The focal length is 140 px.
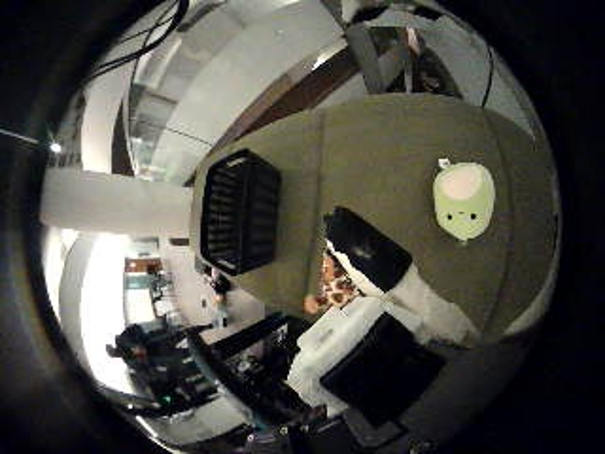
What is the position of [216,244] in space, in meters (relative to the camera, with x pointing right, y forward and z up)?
(-0.369, 0.564, -0.096)

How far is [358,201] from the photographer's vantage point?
342 mm

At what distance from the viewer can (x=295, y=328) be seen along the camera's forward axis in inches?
21.39

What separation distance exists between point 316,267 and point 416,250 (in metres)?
0.26

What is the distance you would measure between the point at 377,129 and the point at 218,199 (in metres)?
0.63

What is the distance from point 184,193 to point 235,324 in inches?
62.76

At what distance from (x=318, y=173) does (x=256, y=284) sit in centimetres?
46.8

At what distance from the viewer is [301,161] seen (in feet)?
1.45

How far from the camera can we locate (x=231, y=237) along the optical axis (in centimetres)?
60.6

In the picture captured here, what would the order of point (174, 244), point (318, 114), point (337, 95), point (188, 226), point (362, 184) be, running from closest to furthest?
point (362, 184) < point (318, 114) < point (188, 226) < point (174, 244) < point (337, 95)

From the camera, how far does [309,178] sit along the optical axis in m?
0.42

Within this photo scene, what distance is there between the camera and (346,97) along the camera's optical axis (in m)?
3.23

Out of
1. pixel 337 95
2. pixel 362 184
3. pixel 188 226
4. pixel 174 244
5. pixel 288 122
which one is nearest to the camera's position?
pixel 362 184

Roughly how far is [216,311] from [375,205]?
198.7 centimetres

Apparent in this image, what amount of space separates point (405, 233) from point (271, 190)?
0.38 meters

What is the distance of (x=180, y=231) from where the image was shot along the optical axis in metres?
1.20

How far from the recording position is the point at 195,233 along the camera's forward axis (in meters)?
0.93

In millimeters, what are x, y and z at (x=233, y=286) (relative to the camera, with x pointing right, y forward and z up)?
(-750, 1414, -704)

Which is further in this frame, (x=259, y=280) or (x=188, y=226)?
(x=188, y=226)

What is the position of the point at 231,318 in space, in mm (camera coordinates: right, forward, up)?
(-858, 1444, -1180)

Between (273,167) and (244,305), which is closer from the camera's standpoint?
(273,167)

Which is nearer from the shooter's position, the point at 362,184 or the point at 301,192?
the point at 362,184

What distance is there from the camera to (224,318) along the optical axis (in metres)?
1.33
